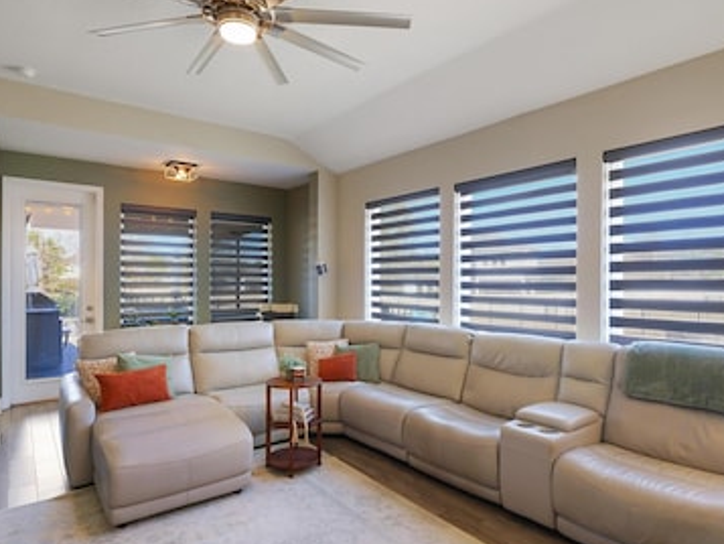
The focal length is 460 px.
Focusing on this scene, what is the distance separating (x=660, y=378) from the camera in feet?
8.58

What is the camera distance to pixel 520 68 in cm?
341

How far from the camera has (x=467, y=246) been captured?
4452 mm

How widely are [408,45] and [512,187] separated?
1489mm

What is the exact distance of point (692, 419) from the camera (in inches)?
96.9

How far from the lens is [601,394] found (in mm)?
2897

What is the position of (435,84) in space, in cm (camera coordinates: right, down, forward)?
(63, -157, 391)

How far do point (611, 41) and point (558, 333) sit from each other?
2.09 metres

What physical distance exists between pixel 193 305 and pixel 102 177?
1.85 m

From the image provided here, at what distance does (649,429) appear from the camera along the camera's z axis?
8.49ft

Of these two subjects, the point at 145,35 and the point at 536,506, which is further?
the point at 145,35

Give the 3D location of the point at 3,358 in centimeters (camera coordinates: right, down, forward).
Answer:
(-377, 92, 504)

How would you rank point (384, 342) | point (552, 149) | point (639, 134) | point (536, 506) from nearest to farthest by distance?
point (536, 506) < point (639, 134) < point (552, 149) < point (384, 342)

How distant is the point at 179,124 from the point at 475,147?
2972 millimetres

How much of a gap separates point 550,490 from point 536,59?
9.29ft

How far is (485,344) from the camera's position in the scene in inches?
147

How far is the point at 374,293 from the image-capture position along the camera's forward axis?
559 cm

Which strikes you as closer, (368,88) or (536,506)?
(536,506)

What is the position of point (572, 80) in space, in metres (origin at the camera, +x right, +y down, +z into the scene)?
(1.54, -1.38, 3.32)

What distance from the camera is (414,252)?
16.5 feet

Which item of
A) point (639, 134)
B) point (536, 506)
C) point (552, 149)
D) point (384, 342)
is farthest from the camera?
point (384, 342)

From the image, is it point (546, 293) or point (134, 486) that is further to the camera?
point (546, 293)

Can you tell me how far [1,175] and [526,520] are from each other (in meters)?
5.87
